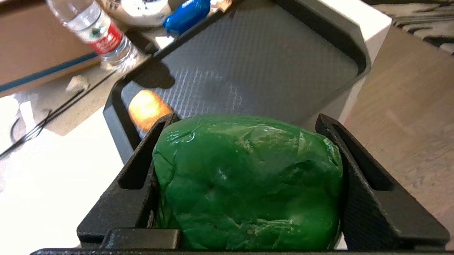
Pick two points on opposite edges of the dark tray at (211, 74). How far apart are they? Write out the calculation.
Actual span: about 46.3 cm
Edges: (109, 96), (364, 43)
Span in pixels = sqrt((364 - 109)^2 + (96 - 43)^2) = 260 px
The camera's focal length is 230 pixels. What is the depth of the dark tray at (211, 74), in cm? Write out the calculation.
Depth = focal length * actual span / span in pixels = 230 * 46.3 / 260 = 41.0 cm
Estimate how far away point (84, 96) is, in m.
0.489
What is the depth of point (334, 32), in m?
0.381
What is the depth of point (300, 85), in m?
0.375
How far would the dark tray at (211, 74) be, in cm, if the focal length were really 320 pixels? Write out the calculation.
Depth = focal length * actual span / span in pixels = 320 * 46.3 / 260 = 57.0 cm
